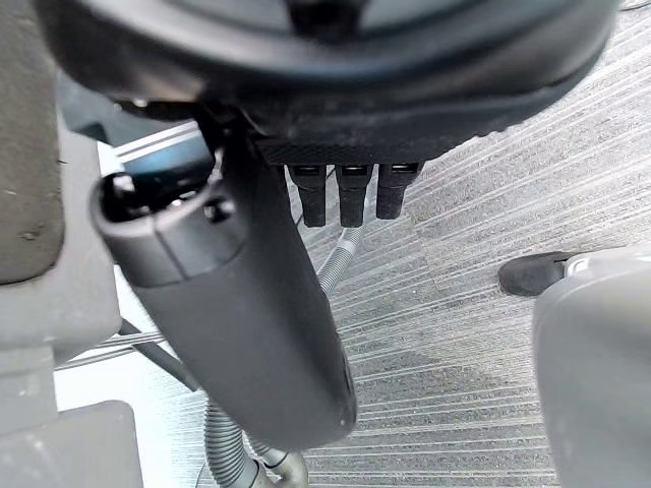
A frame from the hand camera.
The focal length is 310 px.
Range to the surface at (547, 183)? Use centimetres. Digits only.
52.4
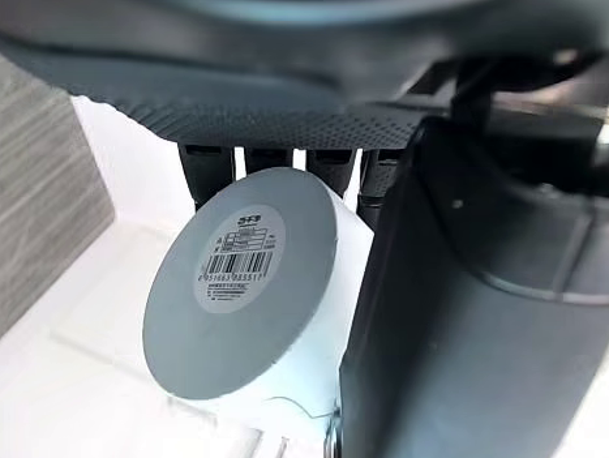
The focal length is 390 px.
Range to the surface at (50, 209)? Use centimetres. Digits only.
101.3
